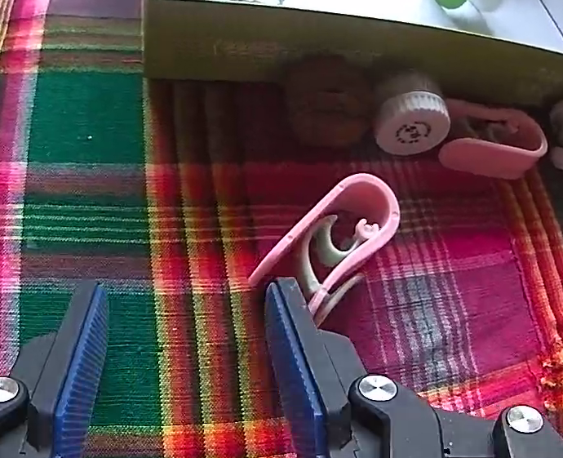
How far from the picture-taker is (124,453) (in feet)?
0.369

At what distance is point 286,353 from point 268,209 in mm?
60

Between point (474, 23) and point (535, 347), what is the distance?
15.8 cm

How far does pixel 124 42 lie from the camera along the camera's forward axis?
16.4 cm

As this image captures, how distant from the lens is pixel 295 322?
0.344 feet

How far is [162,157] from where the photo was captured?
150 millimetres

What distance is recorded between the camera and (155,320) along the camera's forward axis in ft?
0.423

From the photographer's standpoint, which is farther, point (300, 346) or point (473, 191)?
point (473, 191)

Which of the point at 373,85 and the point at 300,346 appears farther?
the point at 373,85

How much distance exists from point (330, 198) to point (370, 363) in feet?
0.159

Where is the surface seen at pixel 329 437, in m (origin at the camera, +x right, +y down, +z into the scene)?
(0.009, 0.034, 0.078)

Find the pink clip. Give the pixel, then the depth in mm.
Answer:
(338,231), 147 mm

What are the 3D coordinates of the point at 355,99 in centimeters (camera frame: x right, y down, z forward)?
(2.4, -4.0, 15.2)

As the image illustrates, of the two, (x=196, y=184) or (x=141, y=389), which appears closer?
(x=141, y=389)

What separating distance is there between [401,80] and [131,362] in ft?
0.390

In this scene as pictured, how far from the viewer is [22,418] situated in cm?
7.1

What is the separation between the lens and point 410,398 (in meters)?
0.084

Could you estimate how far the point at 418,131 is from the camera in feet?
0.532
